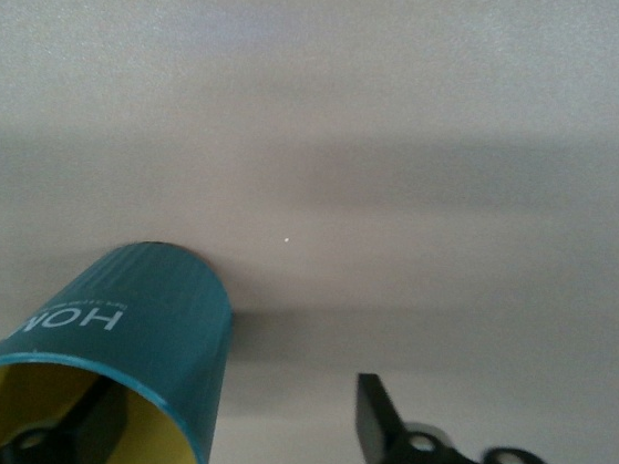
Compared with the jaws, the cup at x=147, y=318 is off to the left.
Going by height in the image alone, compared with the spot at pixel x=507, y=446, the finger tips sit higher.
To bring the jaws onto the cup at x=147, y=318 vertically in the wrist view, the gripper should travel 3.3 cm up.
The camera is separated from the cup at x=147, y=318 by 14.1 cm.
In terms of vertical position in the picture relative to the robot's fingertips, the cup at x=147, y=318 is further up.
